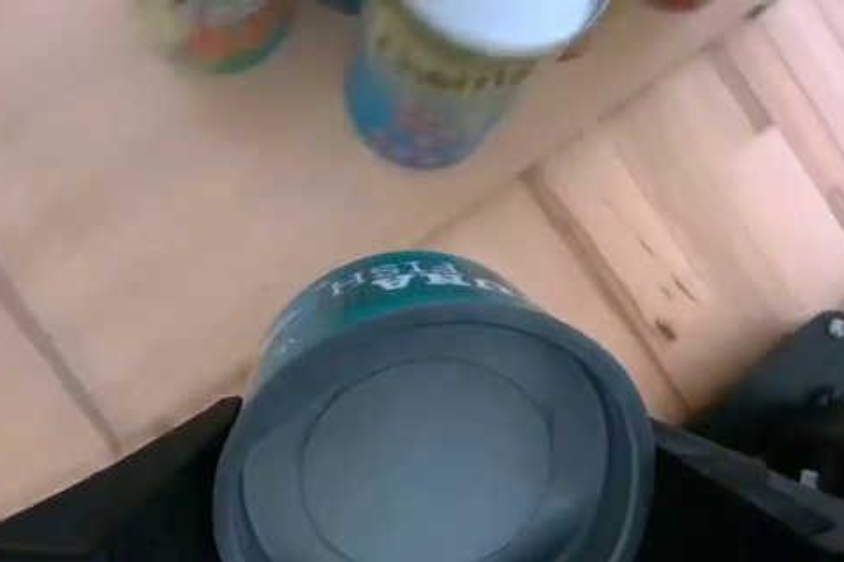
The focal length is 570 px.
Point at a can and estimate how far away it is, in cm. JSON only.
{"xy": [436, 474], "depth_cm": 8.8}
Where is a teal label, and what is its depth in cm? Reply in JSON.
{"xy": [390, 282], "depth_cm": 8.5}
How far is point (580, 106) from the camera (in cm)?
25.7
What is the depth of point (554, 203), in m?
0.298
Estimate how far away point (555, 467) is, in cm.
9.0
